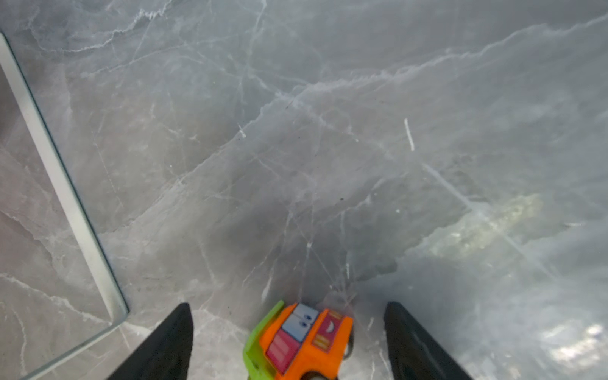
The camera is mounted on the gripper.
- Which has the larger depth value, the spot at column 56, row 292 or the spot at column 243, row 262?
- the spot at column 56, row 292
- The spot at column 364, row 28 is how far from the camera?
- approx. 10.0 cm
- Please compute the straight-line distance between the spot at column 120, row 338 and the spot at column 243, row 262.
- approx. 8.9 cm
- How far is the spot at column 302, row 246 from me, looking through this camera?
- approx. 11.2 cm
